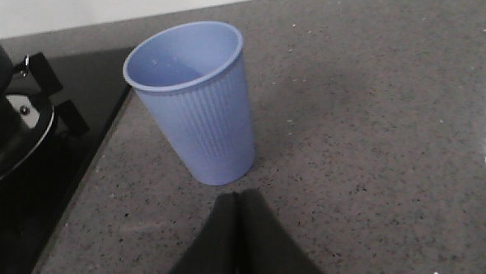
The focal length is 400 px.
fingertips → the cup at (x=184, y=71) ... 20.5 cm
